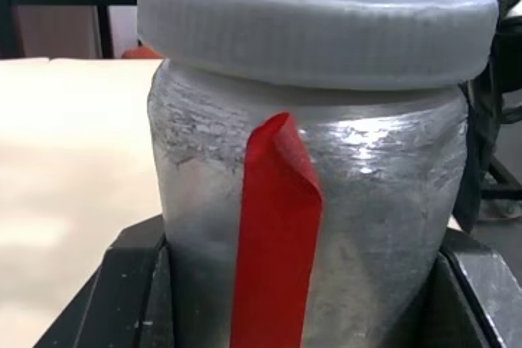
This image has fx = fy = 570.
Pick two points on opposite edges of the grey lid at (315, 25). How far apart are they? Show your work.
Physical size ≈ 4.4 cm
Opposite edges: (139, 12), (491, 39)
Apparent size = √((491 − 139)² + (39 − 12)²) = 353 px
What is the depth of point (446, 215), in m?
0.075
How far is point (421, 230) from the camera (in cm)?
7.2
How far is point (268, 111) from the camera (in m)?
0.065
